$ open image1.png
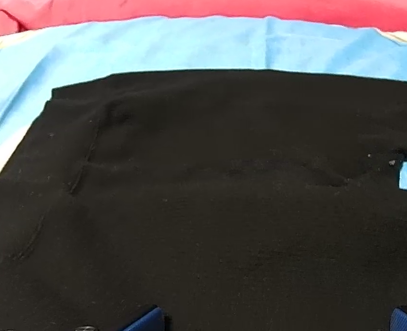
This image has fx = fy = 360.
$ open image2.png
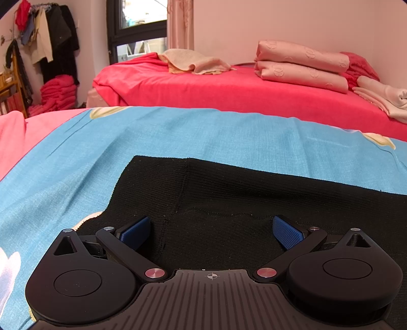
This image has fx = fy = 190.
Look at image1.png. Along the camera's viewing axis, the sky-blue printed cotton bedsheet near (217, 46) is 398 mm out.
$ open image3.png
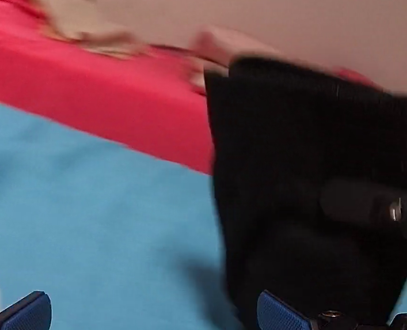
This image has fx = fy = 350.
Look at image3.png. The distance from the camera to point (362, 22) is 1445 mm.
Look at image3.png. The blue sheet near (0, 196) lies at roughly 273 mm from the camera.
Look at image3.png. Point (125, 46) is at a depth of 1095 mm.
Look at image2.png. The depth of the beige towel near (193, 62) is 883 mm.
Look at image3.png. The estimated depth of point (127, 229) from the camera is 318 mm.
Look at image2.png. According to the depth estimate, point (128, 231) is 100 mm from the camera.
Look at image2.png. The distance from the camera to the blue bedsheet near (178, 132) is 272 mm.
